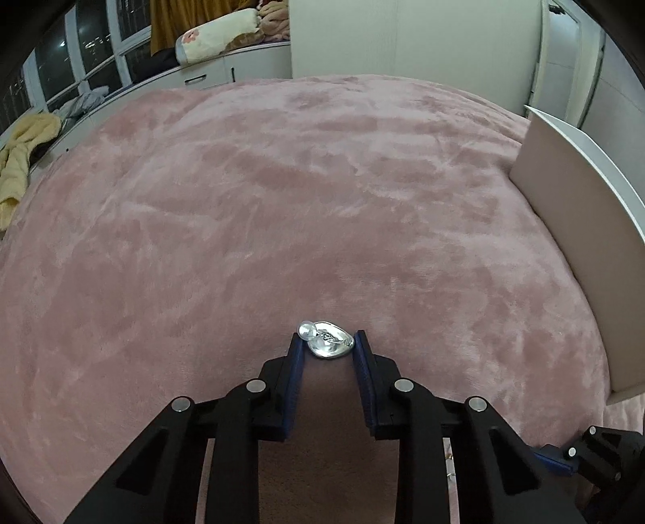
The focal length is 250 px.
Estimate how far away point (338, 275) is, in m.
0.147
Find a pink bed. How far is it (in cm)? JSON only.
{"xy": [281, 201], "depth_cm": 17.7}
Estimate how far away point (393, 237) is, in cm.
16.3
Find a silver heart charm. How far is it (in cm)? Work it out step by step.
Position in the image: (327, 343)
Edges: (325, 358), (326, 322)
Apparent size = √((326 - 325)² + (358 - 322)²) = 36 px
Real size ≈ 1.9 cm
Distance from the camera = focal length · real size / apparent size = 250 · 1.9 / 36 = 13.2 cm
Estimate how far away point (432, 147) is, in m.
0.226
